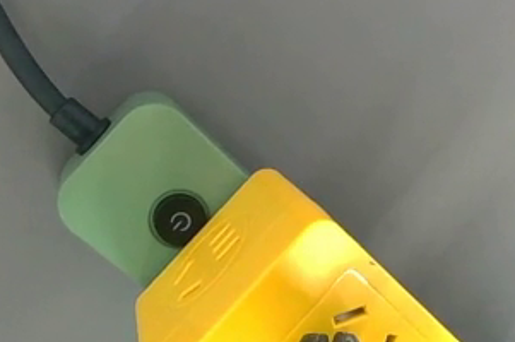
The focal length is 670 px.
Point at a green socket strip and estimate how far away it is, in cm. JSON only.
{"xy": [142, 190], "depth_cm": 18.8}
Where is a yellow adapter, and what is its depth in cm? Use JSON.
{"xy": [272, 272], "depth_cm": 14.2}
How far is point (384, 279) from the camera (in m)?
0.15
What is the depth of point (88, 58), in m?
0.20
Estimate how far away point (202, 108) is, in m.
0.21
